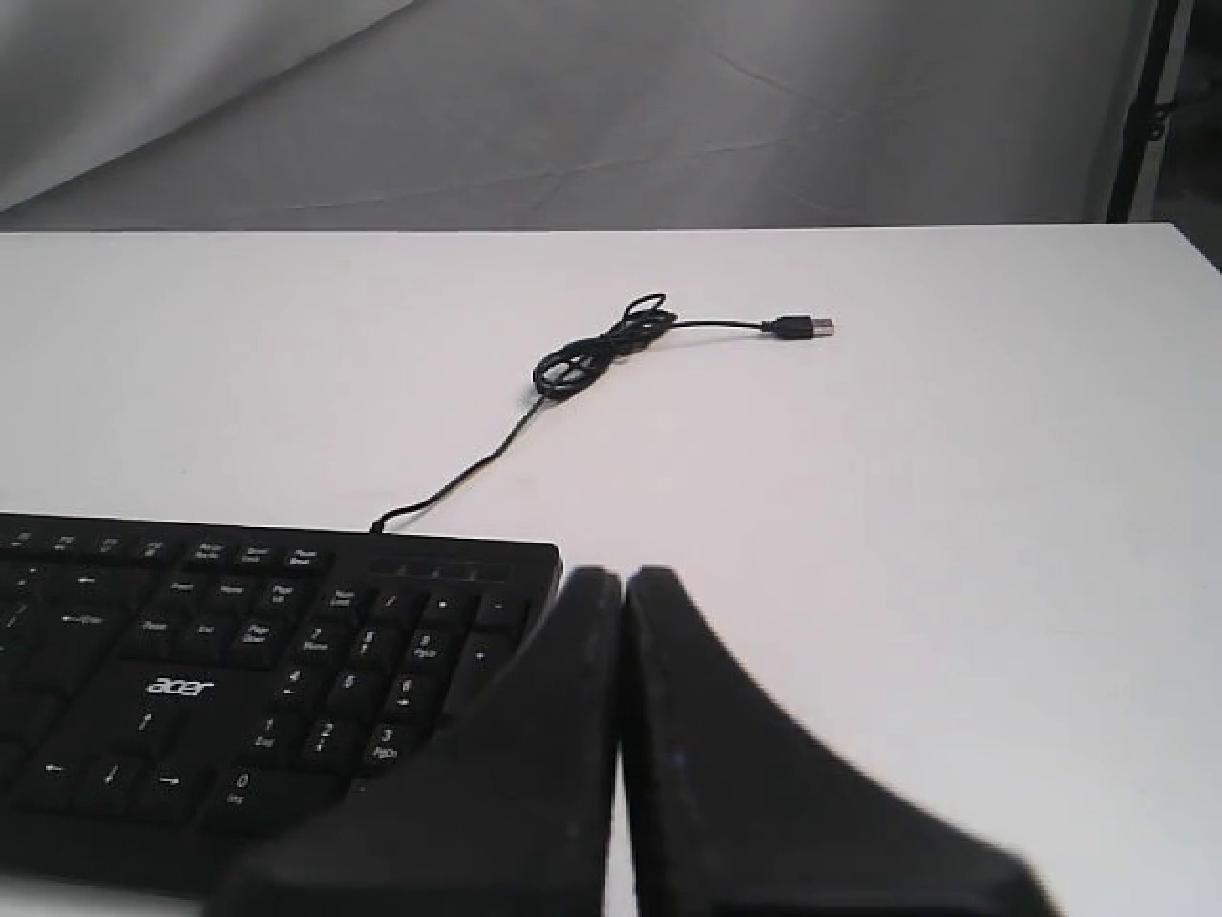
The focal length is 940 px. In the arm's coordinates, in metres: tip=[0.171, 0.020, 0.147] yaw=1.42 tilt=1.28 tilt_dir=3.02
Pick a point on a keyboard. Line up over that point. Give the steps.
Keyboard: at (210, 682)
Going straight down, the gripper lands: below the picture
Gap right in the picture ≈ -0.135 m
Gap up in the picture ≈ 0.114 m
Picture right, in the arm's axes = (cos(yaw), sin(yaw)) = (cos(1.42), sin(1.42)) = (0.150, 0.989)
Picture up, in the arm's axes = (-sin(yaw), cos(yaw)) = (-0.989, 0.150)
Move = gap right × picture right + gap up × picture up = -0.135 × (0.150, 0.989) + 0.114 × (-0.989, 0.150) = (-0.133, -0.116) m
Target = tip + move = (0.171, 0.020) + (-0.133, -0.116) = (0.038, -0.096) m
Length of the move = √((-0.133)² + (-0.116)²) = 0.176 m
Already lined up (within 0.02 m)? 0.176 ≥ 0.02, so no
